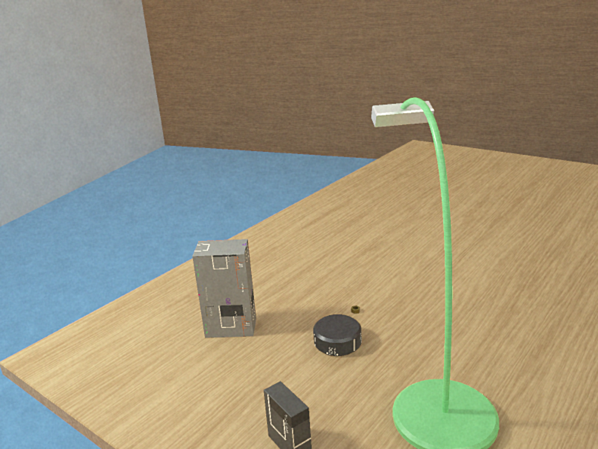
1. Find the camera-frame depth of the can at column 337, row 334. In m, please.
0.965 m
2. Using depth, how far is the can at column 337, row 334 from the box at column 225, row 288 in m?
0.213 m
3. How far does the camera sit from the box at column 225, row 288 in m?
0.993 m
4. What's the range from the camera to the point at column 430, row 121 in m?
0.733 m
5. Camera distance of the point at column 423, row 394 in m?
0.843 m
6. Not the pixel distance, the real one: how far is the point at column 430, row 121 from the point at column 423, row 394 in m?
0.406 m
